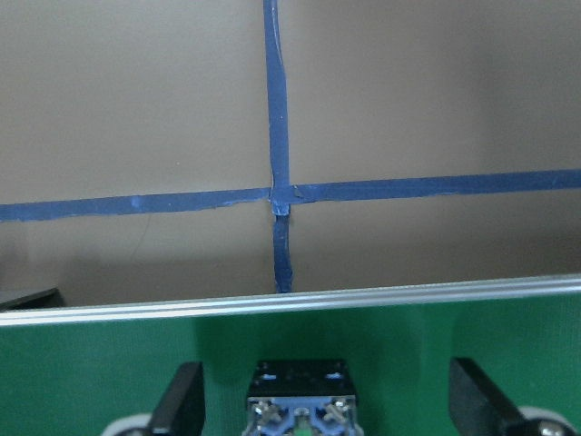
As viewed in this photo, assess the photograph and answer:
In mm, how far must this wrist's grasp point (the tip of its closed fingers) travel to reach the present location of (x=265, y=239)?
86

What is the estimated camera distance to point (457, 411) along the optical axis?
0.139 meters

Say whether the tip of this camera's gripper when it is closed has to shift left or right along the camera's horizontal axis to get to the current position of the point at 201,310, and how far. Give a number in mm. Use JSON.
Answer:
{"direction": "left", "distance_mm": 46}

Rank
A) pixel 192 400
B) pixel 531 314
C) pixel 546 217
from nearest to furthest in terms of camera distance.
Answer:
pixel 192 400 < pixel 531 314 < pixel 546 217

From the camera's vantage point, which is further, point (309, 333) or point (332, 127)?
point (332, 127)

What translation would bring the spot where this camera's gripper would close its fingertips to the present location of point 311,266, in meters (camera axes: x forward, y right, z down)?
(0.067, -0.001, -0.032)

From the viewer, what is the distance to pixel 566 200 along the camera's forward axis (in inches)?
8.72

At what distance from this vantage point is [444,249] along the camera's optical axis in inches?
8.83

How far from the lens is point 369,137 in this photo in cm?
22.5

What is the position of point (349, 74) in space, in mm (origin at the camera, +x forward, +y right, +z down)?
(225, 31, -76)

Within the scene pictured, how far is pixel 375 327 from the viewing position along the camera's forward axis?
157 mm

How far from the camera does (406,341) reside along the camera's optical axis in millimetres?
156

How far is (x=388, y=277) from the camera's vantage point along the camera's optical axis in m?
0.226

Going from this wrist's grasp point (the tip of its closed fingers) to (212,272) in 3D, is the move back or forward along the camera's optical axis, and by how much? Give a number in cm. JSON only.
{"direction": "forward", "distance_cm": 6.9}

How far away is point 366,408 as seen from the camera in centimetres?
15.8

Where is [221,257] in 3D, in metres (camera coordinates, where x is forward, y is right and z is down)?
(0.229, -0.039, 0.021)

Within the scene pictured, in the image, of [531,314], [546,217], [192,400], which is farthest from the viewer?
[546,217]

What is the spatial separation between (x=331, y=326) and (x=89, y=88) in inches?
7.20

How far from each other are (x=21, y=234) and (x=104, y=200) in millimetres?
51

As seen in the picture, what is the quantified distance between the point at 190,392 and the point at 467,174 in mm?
173

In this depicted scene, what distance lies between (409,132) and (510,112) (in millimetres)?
54

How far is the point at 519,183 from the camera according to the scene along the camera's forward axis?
0.730 feet

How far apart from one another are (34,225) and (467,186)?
9.30 inches

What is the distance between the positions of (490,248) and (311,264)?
0.095 m

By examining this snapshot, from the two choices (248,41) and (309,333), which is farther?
(248,41)

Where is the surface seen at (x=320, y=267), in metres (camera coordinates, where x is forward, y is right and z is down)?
(0.227, 0.015, 0.027)

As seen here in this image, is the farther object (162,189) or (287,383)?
(162,189)
